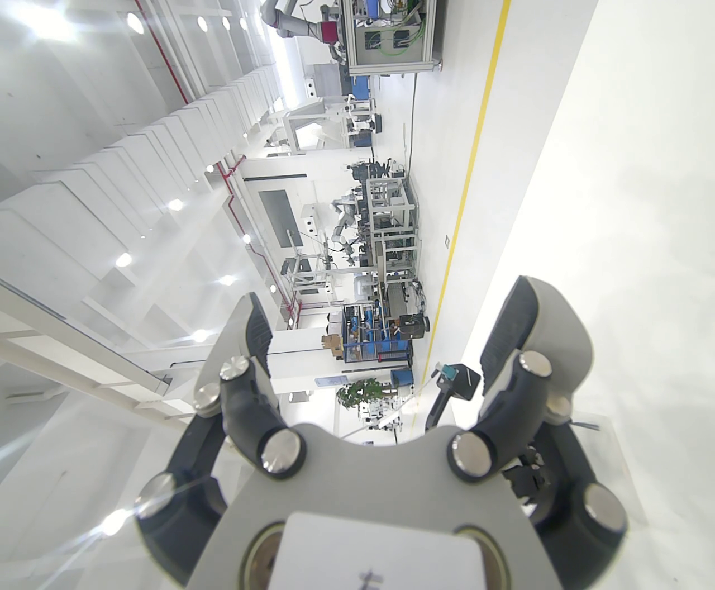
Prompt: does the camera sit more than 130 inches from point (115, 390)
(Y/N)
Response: Y

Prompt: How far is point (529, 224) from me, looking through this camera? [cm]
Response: 35.2 centimetres

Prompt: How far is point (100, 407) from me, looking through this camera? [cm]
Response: 517.5 centimetres

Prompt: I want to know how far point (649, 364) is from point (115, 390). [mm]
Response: 8249 millimetres

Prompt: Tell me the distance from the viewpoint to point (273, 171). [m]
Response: 8.687 metres

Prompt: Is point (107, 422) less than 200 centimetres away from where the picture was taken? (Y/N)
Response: N

